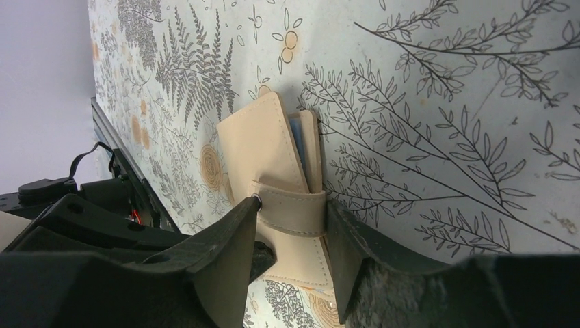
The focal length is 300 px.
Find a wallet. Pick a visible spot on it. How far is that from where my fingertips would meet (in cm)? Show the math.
Where the fingertips would meet: at (291, 203), depth ≈ 14.9 cm
Wallet: at (269, 173), depth ≈ 16.3 cm
Forward = object depth - fingertip depth = 16.3 - 14.9 = 1.4 cm
Right of the fingertips ≈ -1.2 cm
Down from the fingertips ≈ -1.5 cm
Total distance = sqrt(forward^2 + right^2 + down^2) = sqrt(1.4^2 + (-1.2)^2 + (-1.5)^2) = 2.4 cm
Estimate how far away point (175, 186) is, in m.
0.32
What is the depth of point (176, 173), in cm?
31.3
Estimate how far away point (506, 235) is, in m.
0.10
